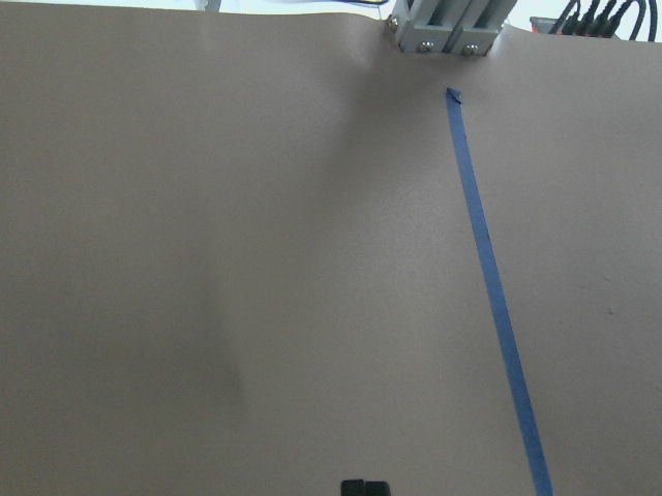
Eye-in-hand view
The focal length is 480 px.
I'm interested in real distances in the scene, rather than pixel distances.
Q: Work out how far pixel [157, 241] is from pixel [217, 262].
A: roughly 3.3 cm
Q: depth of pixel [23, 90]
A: roughly 26.4 cm
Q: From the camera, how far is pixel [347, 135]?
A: roughly 29.6 cm
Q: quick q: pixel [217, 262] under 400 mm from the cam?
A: yes
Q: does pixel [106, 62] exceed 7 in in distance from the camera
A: yes
